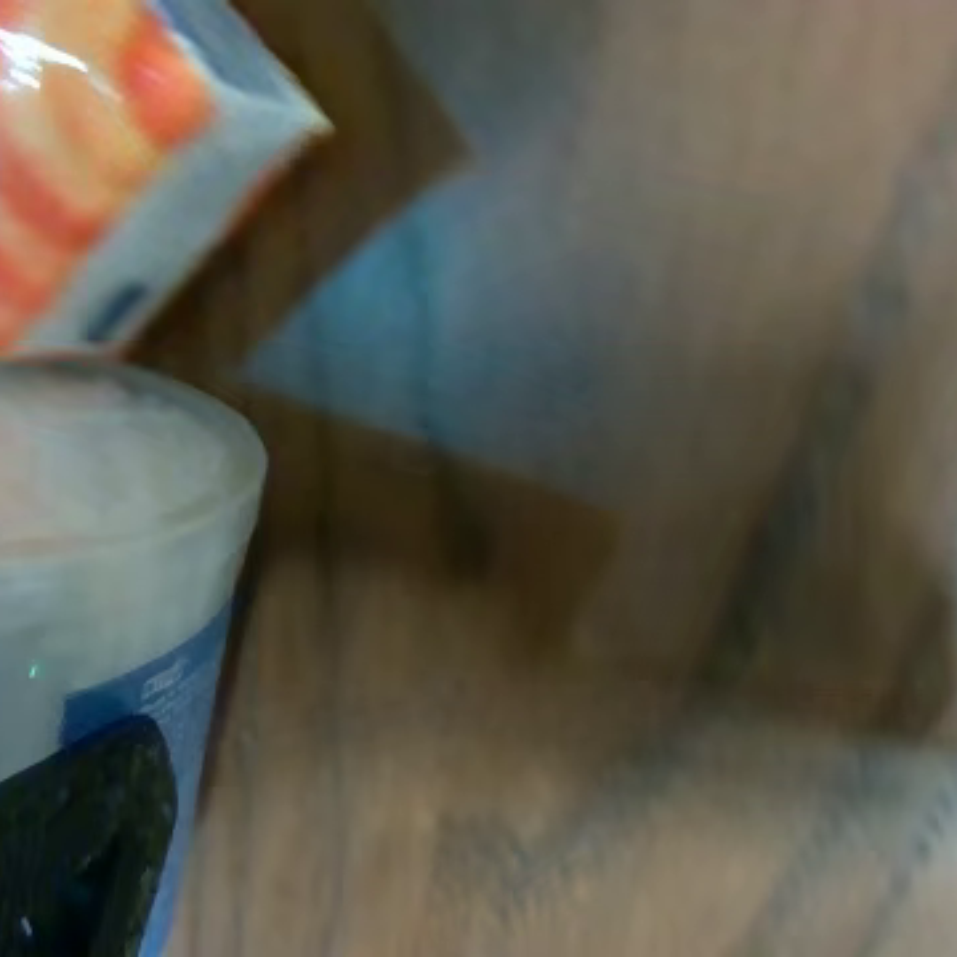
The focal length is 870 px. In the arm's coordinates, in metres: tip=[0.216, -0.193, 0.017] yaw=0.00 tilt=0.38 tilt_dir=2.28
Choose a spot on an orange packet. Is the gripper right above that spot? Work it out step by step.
Orange packet: pixel (41, 160)
Spot straight below the gripper: (644, 687)
Gap right in the image ~ -0.069 m
Gap up in the image ~ 0.071 m
Image right, in the arm's axes = (cos(yaw), sin(yaw)) = (cos(0.00), sin(0.00)) = (1.000, 0.000)
Image up, in the arm's axes = (-sin(yaw), cos(yaw)) = (0.000, 1.000)
Move = gap right * image right + gap up * image up = -0.069 * (1.000, 0.000) + 0.071 * (0.000, 1.000) = (-0.069, 0.071) m
Goal = tip + move = (0.216, -0.193) + (-0.069, 0.071) = (0.147, -0.122) m
Length of the move = sqrt((-0.069)**2 + 0.071**2) = 0.099 m
Lined up (within 0.02 m)? 0.099 >= 0.02, so no
